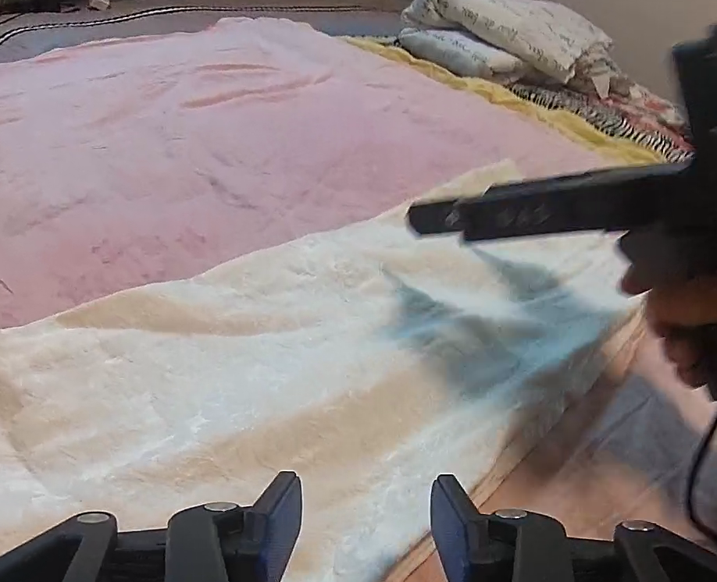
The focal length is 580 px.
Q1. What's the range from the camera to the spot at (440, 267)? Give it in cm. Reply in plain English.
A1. The spot at (440, 267) sits about 34.7 centimeters away.

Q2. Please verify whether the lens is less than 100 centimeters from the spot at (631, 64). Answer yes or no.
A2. no

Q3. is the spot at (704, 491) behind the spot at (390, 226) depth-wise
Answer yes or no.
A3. no

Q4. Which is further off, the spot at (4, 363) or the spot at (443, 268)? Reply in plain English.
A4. the spot at (443, 268)

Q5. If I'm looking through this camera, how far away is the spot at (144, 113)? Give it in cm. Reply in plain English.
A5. About 49.4 centimeters from the camera.

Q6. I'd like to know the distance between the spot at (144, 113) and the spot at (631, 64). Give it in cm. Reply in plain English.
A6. Best guess: 179.4 centimeters.

